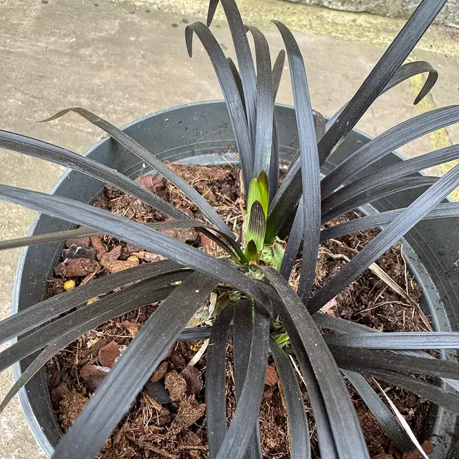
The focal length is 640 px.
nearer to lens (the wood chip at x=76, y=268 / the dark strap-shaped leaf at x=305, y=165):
The dark strap-shaped leaf
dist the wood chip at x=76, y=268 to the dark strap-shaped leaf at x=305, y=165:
12 cm
